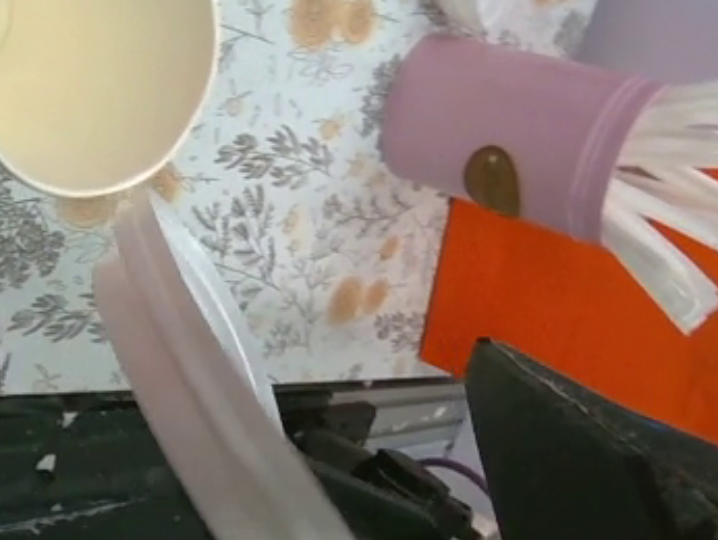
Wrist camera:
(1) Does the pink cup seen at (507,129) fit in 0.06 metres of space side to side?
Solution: No.
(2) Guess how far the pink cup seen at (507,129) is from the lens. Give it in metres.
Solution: That's 0.487 metres.
